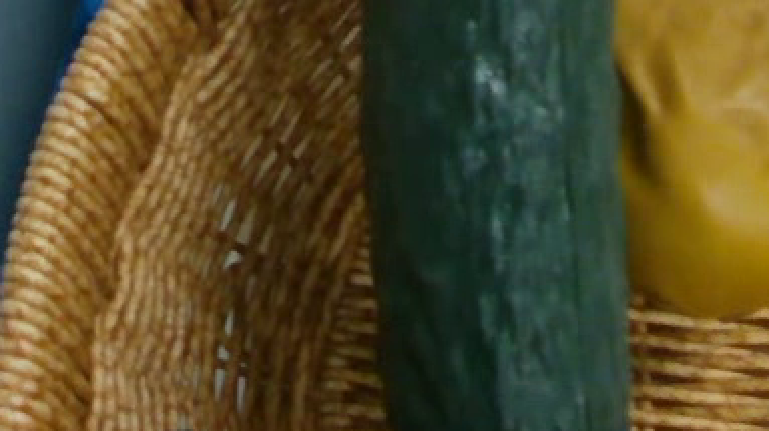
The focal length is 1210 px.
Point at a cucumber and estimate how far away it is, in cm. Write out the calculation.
Location: (496, 213)
Endpoints: (372, 218), (623, 211)
Size in the image = sqrt((623 - 372)^2 + (218 - 211)^2) = 251 px
Real size ≈ 3.6 cm
Depth = focal length * real size / size in the image = 1210 * 3.6 / 251 = 17.4 cm
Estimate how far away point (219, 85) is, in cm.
22.0
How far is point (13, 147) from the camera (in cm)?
58.5
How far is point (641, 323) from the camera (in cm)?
23.6
